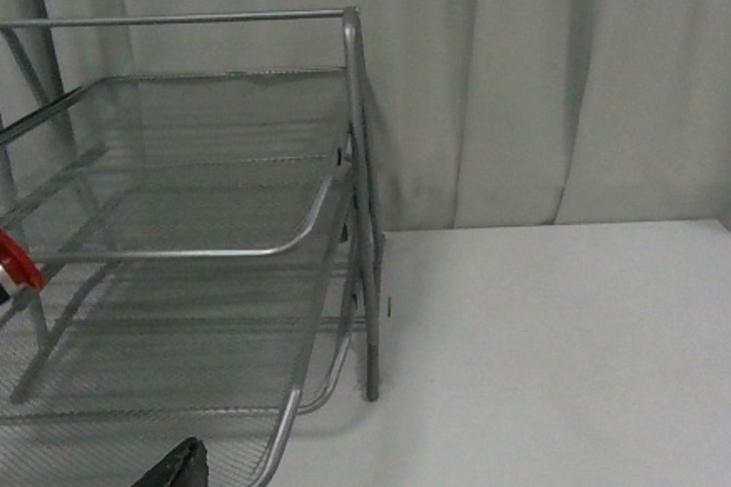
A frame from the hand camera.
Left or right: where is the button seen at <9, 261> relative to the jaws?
left
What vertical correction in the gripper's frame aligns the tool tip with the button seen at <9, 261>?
88 mm down
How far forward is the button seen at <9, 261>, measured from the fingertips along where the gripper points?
around 229 mm
